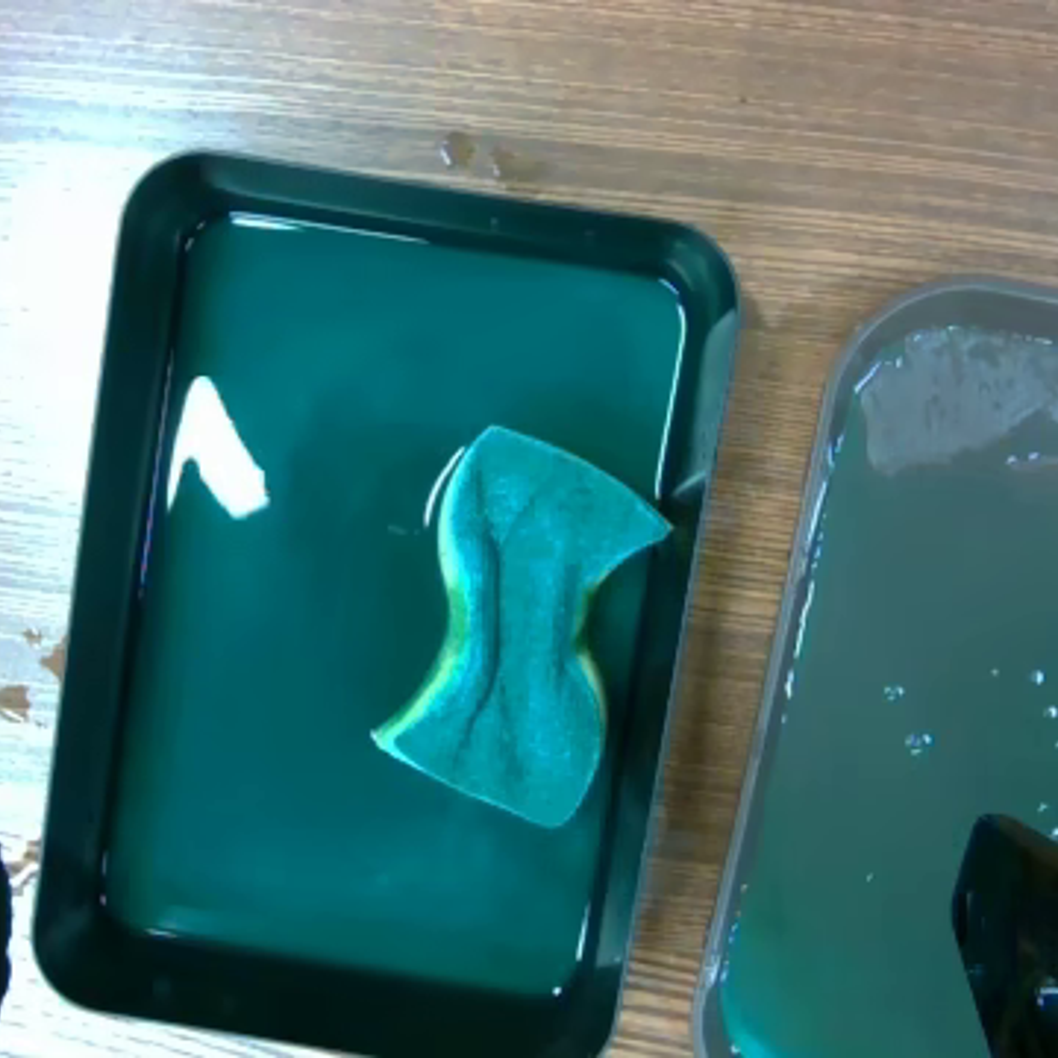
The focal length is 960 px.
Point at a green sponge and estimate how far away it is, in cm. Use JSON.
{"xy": [498, 730], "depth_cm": 30.1}
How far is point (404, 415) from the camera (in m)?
0.324
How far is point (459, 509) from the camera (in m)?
0.297
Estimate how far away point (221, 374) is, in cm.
32.5
